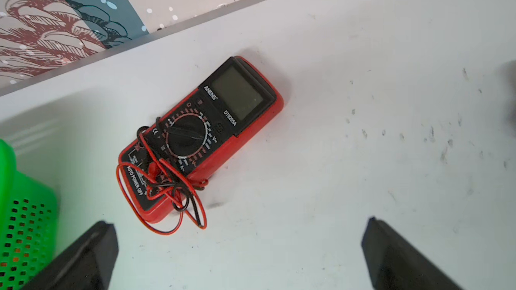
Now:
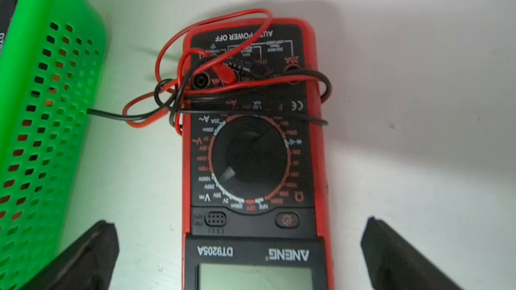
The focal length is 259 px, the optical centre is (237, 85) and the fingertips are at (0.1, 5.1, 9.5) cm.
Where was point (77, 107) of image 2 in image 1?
[39, 251]
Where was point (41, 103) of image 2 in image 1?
[12, 250]
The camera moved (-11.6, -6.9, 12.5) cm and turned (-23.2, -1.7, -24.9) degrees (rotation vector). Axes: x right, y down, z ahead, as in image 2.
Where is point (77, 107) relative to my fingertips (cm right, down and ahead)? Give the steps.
Match in image 1: (39, 251)
Lens distortion: small, but non-square pixels can throw off triangulation
Depth by eye ~ 17.8 cm
Right of the camera ~ -11.1 cm
Down from the camera ~ 1.4 cm
Offset = (right, down, depth) - fingertips = (-11.1, 1.4, 17.8) - (0.1, 5.1, 9.5) = (-11.2, -3.7, 8.3) cm
Between the fingers? no
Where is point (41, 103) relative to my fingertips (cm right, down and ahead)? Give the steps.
Match in image 1: (12, 250)
Lens distortion: small, but non-square pixels can throw off triangulation
Depth by eye ~ 14.2 cm
Right of the camera = (x - centre x) * depth / focal length = (41 - 237) * 14.2 / 259 = -10.7 cm
Down from the camera = (y - centre y) * depth / focal length = (103 - 85) * 14.2 / 259 = 1.0 cm
Offset = (right, down, depth) - fingertips = (-10.7, 1.0, 14.2) - (0.1, 5.1, 9.5) = (-10.8, -4.1, 4.7) cm
Between the fingers? no
